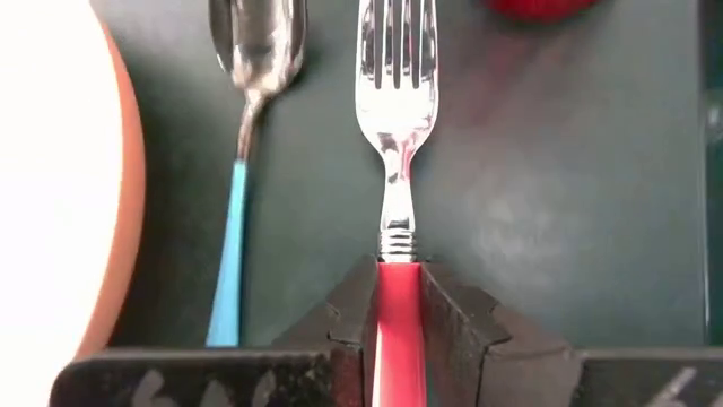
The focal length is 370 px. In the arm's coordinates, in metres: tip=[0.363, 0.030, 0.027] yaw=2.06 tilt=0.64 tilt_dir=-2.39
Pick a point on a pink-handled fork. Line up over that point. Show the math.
Pink-handled fork: pixel (395, 68)
Going straight down, the gripper lands at: (398, 270)
Gap right in the picture ~ 0.001 m
Gap up in the picture ~ 0.066 m
Picture right, in the arm's axes = (cos(yaw), sin(yaw)) = (cos(2.06), sin(2.06)) = (-0.470, 0.883)
Picture up, in the arm's axes = (-sin(yaw), cos(yaw)) = (-0.883, -0.470)
Move = gap right * picture right + gap up * picture up = 0.001 * (-0.470, 0.883) + 0.066 * (-0.883, -0.470) = (-0.059, -0.030) m
Target = tip + move = (0.363, 0.030) + (-0.059, -0.030) = (0.304, 0.000) m
Length of the move = sqrt((-0.059)**2 + (-0.030)**2) = 0.066 m
Lined up to begin with (within 0.02 m)? 0.066 >= 0.02, so no
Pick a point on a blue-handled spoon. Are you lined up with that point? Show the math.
Blue-handled spoon: pixel (233, 226)
Going straight down, the gripper lands at: (398, 270)
Gap right in the picture ~ -0.064 m
Gap up in the picture ~ 0.020 m
Picture right, in the arm's axes = (cos(yaw), sin(yaw)) = (cos(2.06), sin(2.06)) = (-0.470, 0.883)
Picture up, in the arm's axes = (-sin(yaw), cos(yaw)) = (-0.883, -0.470)
Move = gap right * picture right + gap up * picture up = -0.064 * (-0.470, 0.883) + 0.020 * (-0.883, -0.470) = (0.012, -0.066) m
Target = tip + move = (0.363, 0.030) + (0.012, -0.066) = (0.375, -0.036) m
Length of the move = sqrt(0.012**2 + (-0.066)**2) = 0.067 m
Lined up (within 0.02 m)? 0.067 >= 0.02, so no
